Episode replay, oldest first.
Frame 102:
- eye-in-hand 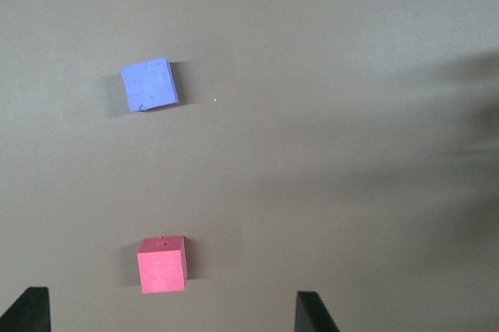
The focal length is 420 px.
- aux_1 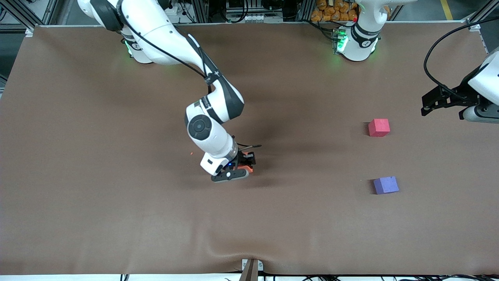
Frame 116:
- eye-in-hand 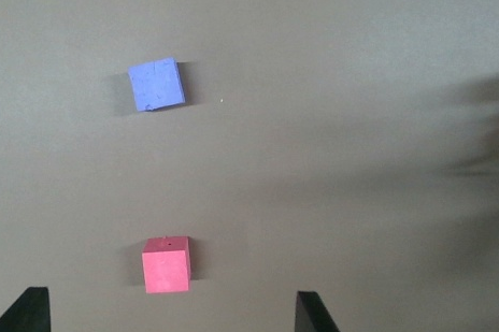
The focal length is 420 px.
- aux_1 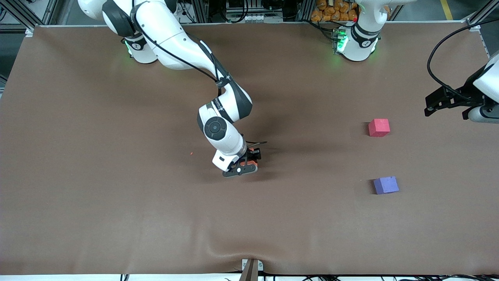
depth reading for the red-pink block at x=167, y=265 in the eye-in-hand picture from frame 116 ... 57.4 centimeters
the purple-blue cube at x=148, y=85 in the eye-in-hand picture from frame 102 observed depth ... 54.4 centimeters
